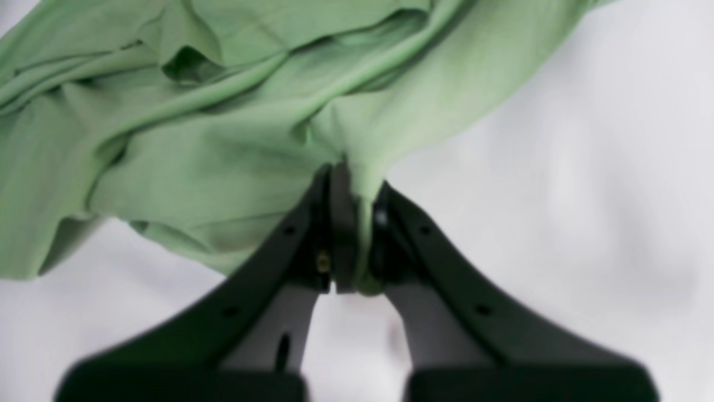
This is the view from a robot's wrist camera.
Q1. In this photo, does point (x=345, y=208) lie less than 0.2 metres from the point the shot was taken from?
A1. Yes

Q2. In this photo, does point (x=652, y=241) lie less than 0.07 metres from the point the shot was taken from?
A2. No

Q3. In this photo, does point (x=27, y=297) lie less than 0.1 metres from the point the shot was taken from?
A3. No

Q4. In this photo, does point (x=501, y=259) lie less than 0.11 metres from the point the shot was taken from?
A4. No

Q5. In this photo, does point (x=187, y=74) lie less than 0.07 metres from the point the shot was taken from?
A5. No

